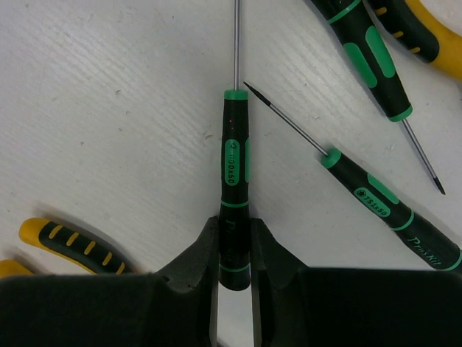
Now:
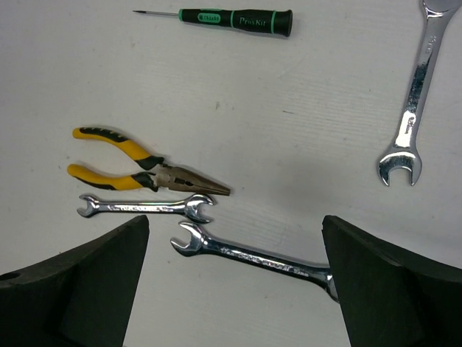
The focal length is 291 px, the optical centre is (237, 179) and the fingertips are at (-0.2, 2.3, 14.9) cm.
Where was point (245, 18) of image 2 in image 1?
[419, 241]
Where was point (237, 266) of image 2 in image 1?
out of view
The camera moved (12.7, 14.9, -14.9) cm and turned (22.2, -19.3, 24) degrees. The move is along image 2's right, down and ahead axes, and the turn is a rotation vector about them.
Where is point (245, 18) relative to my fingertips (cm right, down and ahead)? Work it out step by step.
Same point in image 1: (419, 241)
Lens distortion: small
Corrected for the turn = (419, 241) rotated by (-22.2, 19.3, -24) degrees = (695, 265)
Shift in x = 695 - 245 = 450 px
Pixels from centre = 695 - 237 = 458 px
Depth = (focal length * move right - pixels from centre * move ahead) / shift = (291 * 12.7 - 458 * (-14.9)) / 450 = (3695.7 - (-6824.2)) / 450 = 10519.9 / 450 = 23.4 cm
Right of the camera = (x - centre x) * depth / focal length = (245 - 237) * 23.4 / 291 = 0.6 cm
Down from the camera = (y - centre y) * depth / focal length = (18 - 179) * 23.4 / 291 = -12.9 cm
Offset = (right, down, depth) - fingertips = (0.6, -12.9, 23.4) - (-0.2, 2.3, 14.9) = (0.8, -15.2, 8.5) cm
Between the fingers? no
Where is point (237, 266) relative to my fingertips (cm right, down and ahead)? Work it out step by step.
Same point in image 1: out of view, so can't triangulate
Depth by eye ≈ 26.8 cm
Right of the camera = (x - centre x) * depth / focal length = (237 - 237) * 26.8 / 291 = 0.0 cm
Down from the camera = (y - centre y) * depth / focal length = (266 - 179) * 26.8 / 291 = 8.0 cm
Offset = (right, down, depth) - fingertips = (0.0, 8.0, 26.8) - (-0.2, 2.3, 14.9) = (0.2, 5.7, 11.9) cm
Between the fingers? no
